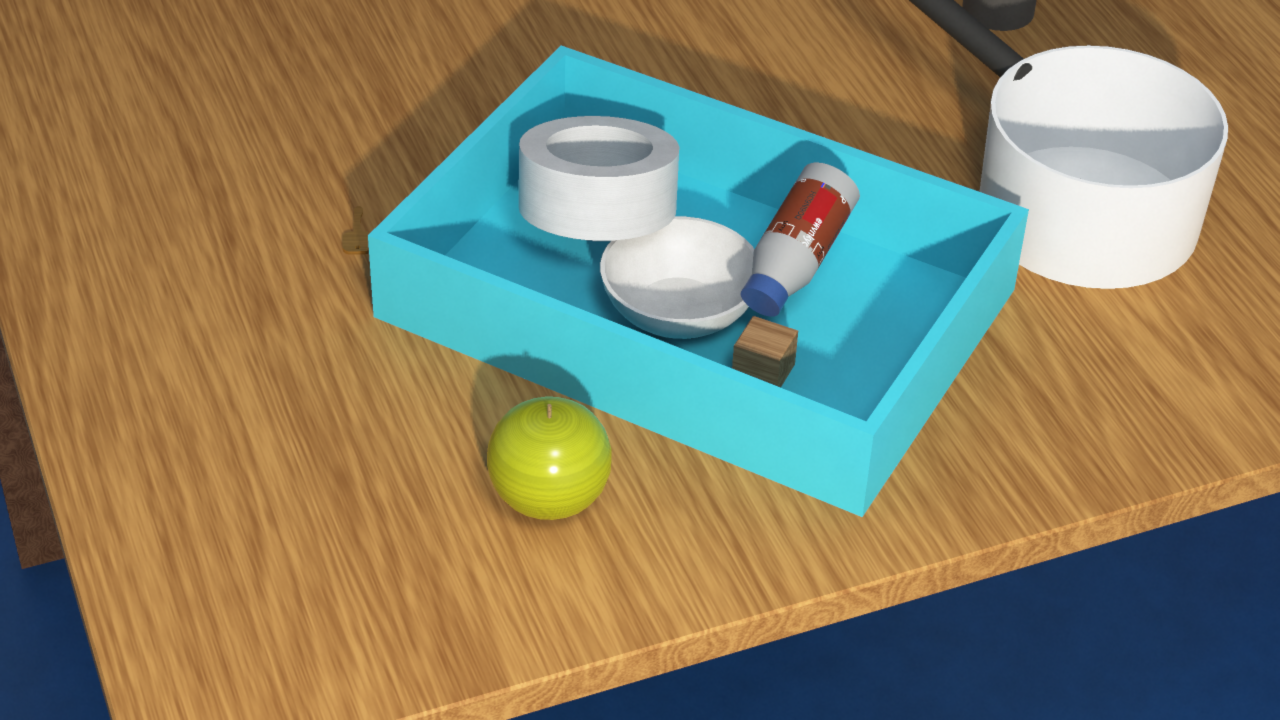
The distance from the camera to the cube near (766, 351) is 1.55 m.
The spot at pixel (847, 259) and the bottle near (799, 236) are 0.12 m apart.
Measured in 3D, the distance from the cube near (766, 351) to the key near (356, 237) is 0.33 m.
